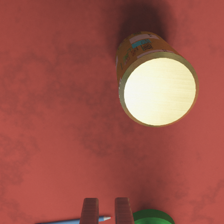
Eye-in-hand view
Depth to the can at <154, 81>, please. 21.6 centimeters.
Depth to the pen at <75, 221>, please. 43.1 centimeters.
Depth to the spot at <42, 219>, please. 43.6 centimeters.
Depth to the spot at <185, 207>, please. 43.0 centimeters.
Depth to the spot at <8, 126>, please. 36.7 centimeters.
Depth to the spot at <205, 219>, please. 44.1 centimeters.
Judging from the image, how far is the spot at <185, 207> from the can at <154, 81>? 28.9 centimeters.
